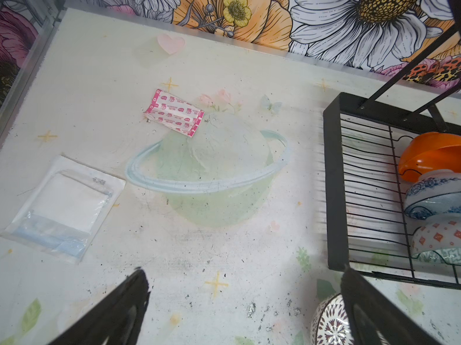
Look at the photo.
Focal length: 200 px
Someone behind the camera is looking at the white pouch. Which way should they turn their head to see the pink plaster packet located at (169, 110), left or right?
Right.
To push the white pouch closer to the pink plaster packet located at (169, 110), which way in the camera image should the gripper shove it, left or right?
Right.
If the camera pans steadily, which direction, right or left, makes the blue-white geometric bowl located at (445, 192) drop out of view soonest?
Left.
